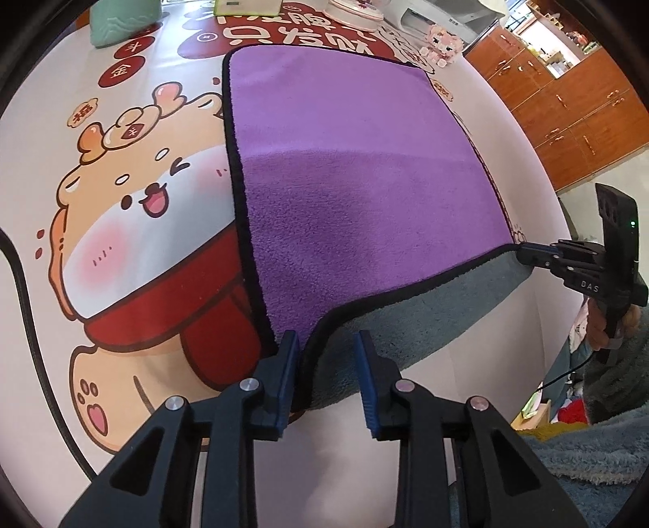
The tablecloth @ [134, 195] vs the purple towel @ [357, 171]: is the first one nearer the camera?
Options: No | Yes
Yes

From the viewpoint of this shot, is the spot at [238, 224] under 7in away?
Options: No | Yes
Yes

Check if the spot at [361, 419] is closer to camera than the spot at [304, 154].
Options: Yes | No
Yes

